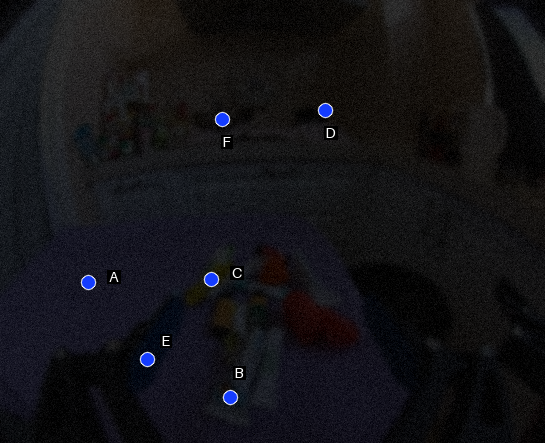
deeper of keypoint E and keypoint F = keypoint F
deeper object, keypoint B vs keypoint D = keypoint D
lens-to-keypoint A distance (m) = 0.298
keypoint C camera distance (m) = 0.306
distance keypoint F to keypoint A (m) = 0.813
